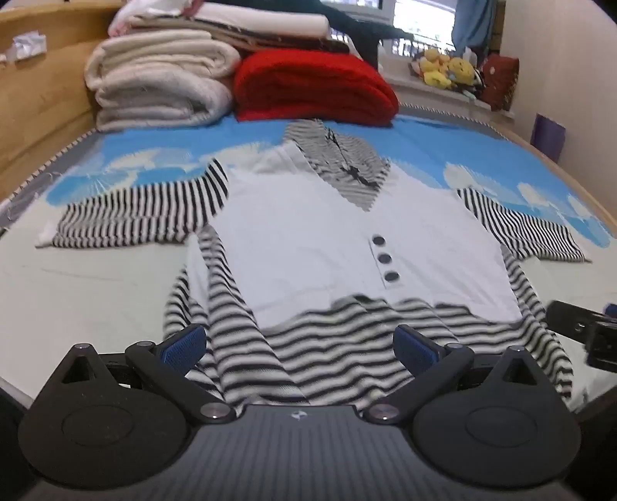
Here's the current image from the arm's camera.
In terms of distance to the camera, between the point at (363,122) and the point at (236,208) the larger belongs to the point at (363,122).
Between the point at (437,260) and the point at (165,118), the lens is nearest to the point at (437,260).
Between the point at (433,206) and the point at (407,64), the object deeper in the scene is the point at (407,64).
